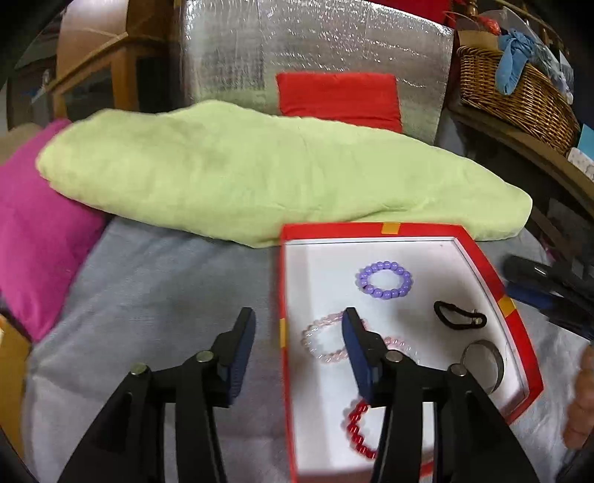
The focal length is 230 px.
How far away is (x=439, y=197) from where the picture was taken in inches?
11.28

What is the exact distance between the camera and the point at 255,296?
225 mm

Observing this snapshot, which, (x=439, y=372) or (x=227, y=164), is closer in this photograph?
(x=439, y=372)

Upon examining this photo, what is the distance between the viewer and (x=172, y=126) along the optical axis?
271mm

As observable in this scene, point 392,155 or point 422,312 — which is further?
point 392,155

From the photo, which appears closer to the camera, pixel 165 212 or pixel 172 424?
pixel 172 424

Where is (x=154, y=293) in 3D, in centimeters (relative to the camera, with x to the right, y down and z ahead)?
(-15.5, 4.2, 21.3)

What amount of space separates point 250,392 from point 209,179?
20.9 cm

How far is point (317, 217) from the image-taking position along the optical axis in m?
0.261

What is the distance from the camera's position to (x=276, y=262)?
0.261m

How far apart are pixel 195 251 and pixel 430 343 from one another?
11.00 inches

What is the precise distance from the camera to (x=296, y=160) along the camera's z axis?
0.263 metres

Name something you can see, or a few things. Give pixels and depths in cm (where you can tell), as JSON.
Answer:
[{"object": "red-rimmed box", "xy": [482, 260], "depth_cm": 23.0}, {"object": "pink bracelet", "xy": [326, 342]}, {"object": "metal bangle", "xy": [484, 363]}, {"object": "purple bracelet", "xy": [384, 280]}, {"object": "red bracelet", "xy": [356, 427]}]

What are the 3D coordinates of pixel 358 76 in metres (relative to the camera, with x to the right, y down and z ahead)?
(0.203, -0.591, 0.561)

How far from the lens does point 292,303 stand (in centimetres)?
21.5

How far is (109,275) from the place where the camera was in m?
0.220

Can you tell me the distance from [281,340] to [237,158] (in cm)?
21.2

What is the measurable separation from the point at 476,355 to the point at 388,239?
7.18 inches
